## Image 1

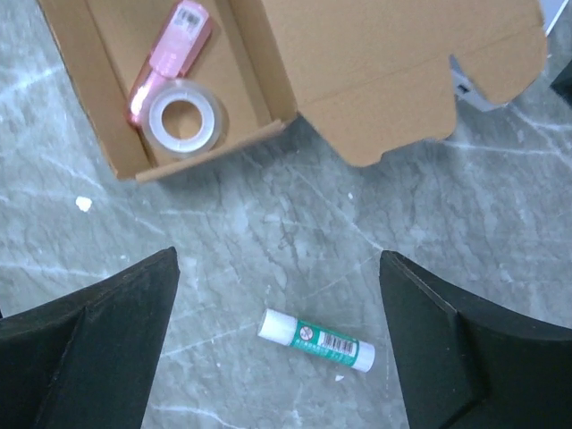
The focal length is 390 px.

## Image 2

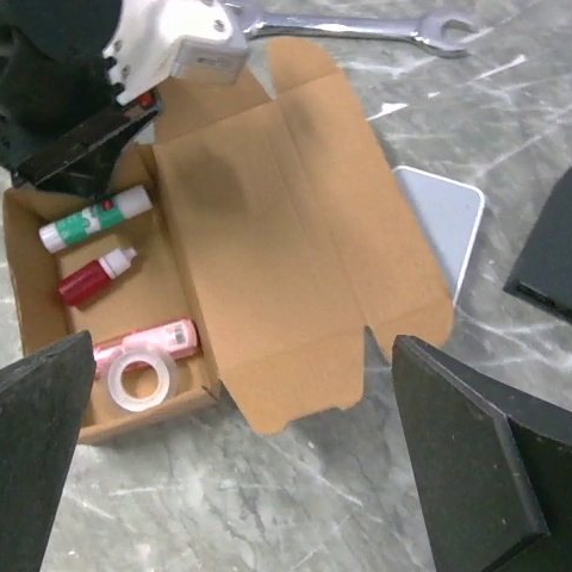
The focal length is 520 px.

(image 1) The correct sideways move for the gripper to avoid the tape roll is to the right.
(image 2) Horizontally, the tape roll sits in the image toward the left.
